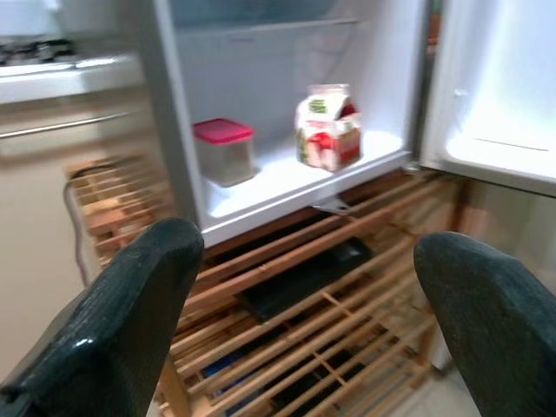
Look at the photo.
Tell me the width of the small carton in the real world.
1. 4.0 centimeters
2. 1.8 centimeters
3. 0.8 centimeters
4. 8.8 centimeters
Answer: 4
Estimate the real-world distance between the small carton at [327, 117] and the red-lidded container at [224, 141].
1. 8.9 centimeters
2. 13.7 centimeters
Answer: 2
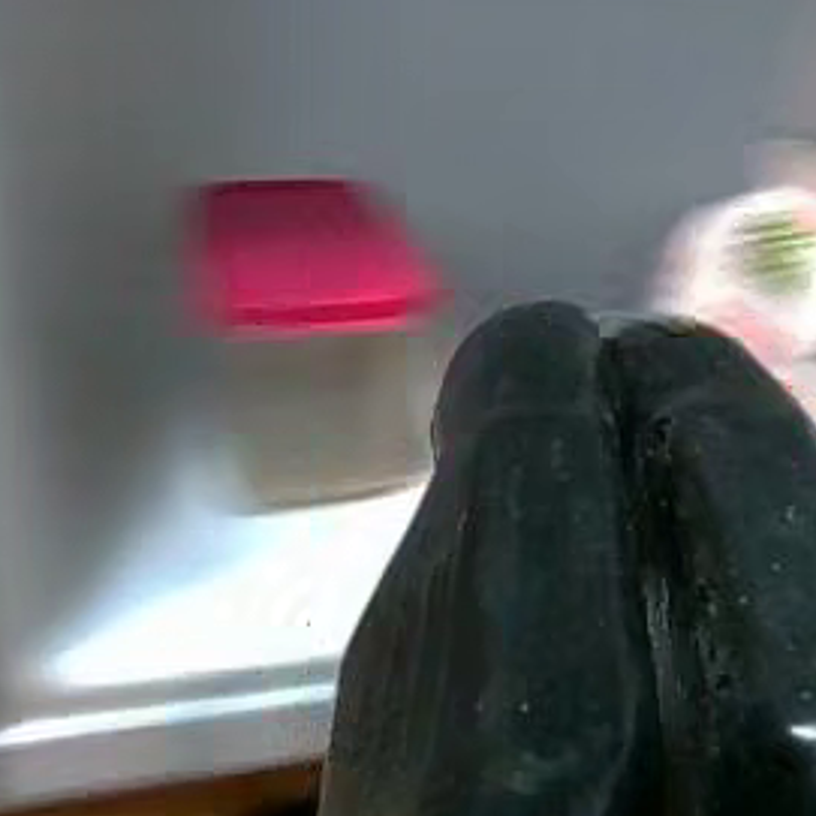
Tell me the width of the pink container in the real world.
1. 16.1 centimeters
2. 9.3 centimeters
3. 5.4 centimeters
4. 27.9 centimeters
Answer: 3
